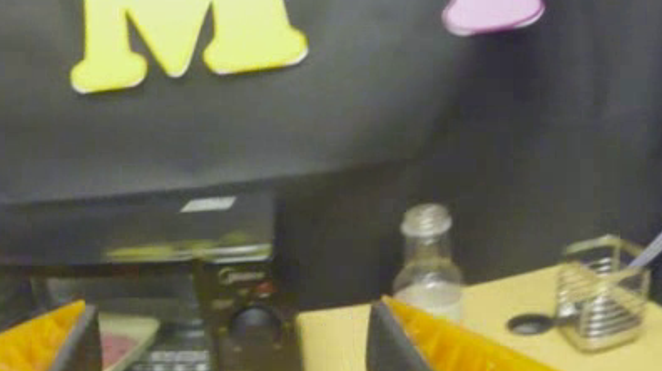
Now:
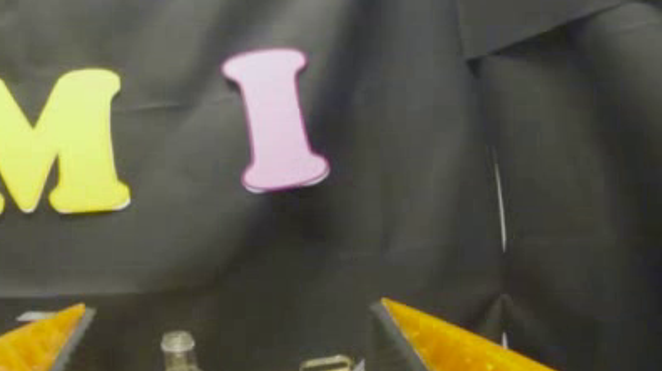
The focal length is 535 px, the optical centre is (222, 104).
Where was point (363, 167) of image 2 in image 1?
[570, 14]
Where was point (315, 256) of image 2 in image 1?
[525, 120]
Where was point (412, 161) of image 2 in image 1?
[626, 8]
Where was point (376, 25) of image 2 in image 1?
out of view
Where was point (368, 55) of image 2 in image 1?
out of view
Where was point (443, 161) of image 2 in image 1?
[658, 10]
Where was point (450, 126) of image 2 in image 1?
out of view
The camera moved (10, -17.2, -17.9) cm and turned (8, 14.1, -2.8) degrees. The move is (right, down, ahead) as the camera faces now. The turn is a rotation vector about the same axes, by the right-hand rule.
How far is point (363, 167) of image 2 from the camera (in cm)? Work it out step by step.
Same point in image 1: (570, 14)
Lens distortion: too large to triangulate
Estimated depth ≈ 99.7 cm
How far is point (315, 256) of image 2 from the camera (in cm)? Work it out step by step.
Same point in image 1: (525, 120)
Lens distortion: too large to triangulate
Estimated depth ≈ 95.0 cm
